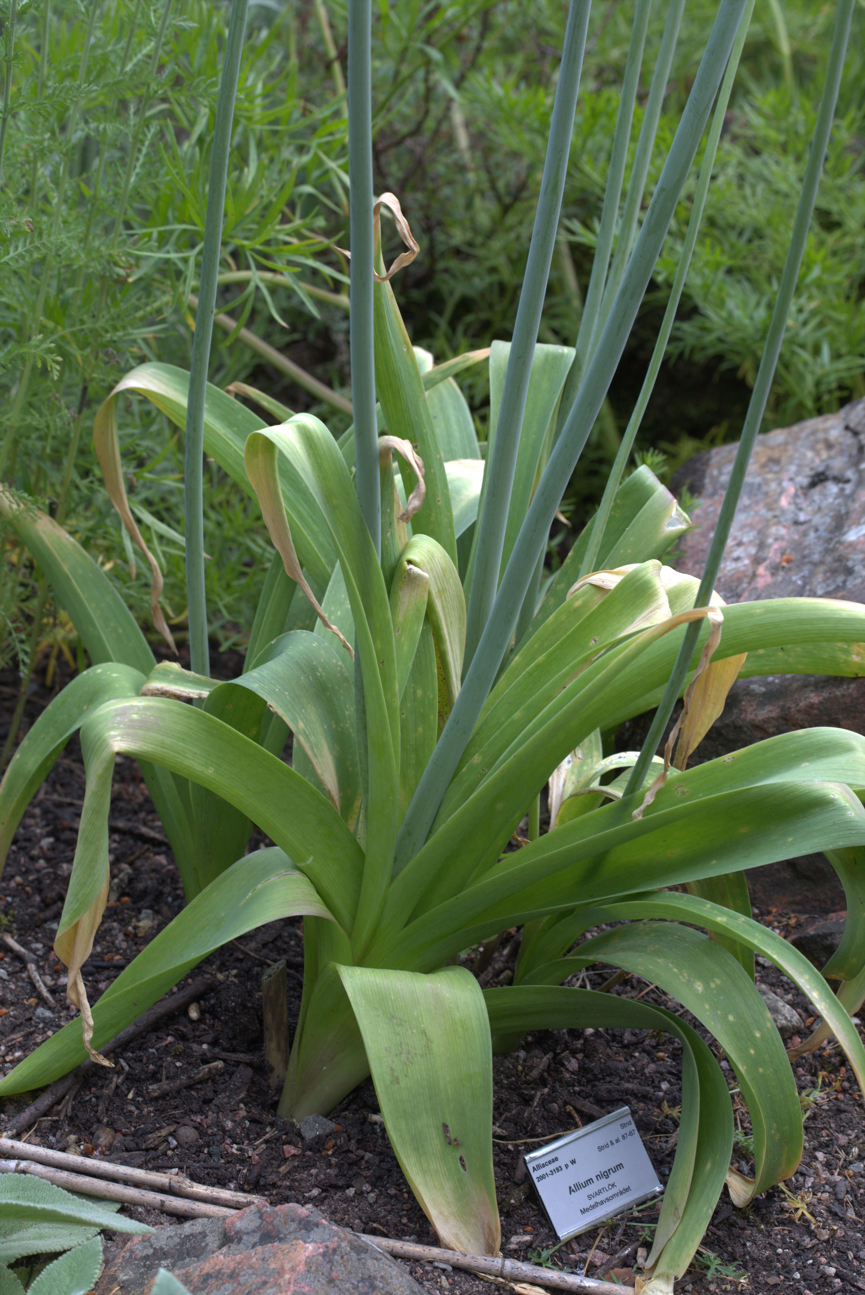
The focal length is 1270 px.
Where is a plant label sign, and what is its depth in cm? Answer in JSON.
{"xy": [593, 1174], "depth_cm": 81.7}
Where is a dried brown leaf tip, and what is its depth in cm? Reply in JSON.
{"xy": [400, 231], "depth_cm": 72.8}
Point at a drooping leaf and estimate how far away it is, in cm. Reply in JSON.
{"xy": [365, 615], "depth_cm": 78.2}
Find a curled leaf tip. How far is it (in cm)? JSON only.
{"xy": [125, 512], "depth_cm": 90.3}
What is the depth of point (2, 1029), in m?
0.921
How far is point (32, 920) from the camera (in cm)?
103.5
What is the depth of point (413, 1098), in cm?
71.9
